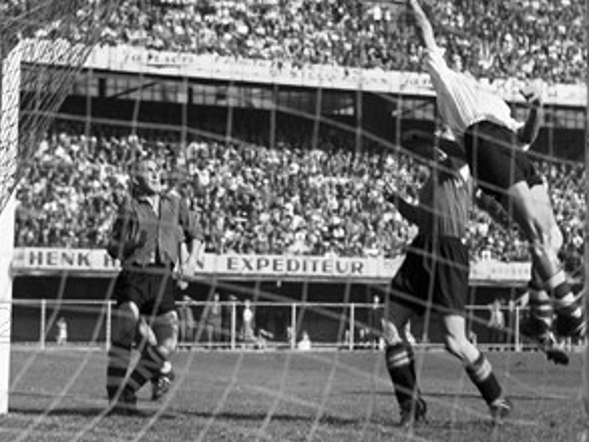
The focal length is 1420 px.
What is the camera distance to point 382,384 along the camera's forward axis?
1851 cm

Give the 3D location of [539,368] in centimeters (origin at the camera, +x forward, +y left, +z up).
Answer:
(2420, -421, -254)

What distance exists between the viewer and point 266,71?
33.2m

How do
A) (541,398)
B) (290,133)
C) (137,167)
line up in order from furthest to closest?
(290,133) > (541,398) > (137,167)

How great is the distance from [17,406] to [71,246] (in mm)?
19148

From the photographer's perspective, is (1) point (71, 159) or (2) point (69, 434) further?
(1) point (71, 159)

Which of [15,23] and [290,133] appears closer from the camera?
[15,23]

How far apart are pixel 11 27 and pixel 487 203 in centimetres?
456

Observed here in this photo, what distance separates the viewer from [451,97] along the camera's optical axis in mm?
8463

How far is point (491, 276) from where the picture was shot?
34.2m

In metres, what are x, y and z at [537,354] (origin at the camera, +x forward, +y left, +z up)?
(27.31, -4.71, -2.59)

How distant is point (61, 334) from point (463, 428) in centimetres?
2278

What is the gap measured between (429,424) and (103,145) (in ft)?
70.6

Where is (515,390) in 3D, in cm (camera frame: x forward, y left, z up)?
(1649, -258, -198)

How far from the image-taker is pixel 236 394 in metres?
14.5

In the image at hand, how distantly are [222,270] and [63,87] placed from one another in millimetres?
22305

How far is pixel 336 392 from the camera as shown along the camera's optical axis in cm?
1543

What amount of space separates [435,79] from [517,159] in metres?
0.72

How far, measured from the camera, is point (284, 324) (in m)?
33.3

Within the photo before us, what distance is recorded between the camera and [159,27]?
1279 inches

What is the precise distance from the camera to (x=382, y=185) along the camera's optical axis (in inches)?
1190

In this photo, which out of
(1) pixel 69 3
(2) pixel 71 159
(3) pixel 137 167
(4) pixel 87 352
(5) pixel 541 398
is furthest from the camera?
(2) pixel 71 159

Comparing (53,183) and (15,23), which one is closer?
(15,23)
